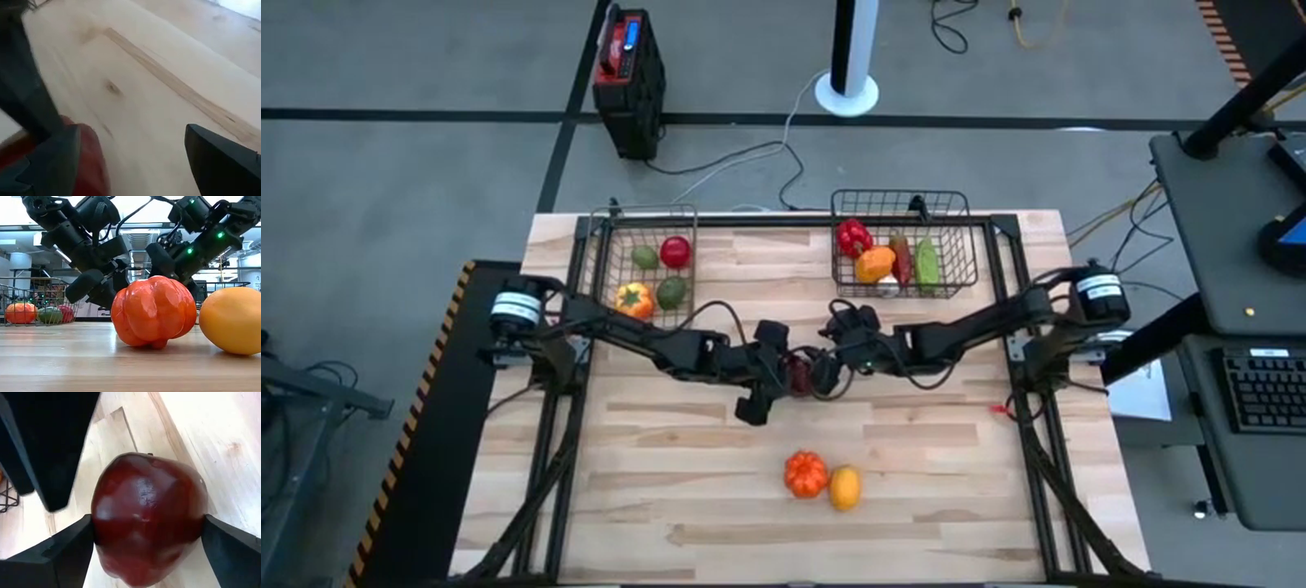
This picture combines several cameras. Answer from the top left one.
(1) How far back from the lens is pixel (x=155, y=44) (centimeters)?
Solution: around 23.7 cm
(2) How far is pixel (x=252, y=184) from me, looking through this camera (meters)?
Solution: around 0.065 m
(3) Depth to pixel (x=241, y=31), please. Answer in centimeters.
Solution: around 22.9 cm
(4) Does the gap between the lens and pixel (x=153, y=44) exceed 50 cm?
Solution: no
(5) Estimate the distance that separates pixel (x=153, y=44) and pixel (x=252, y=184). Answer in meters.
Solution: around 0.189 m
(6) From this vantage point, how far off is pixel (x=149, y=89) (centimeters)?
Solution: around 21.0 cm
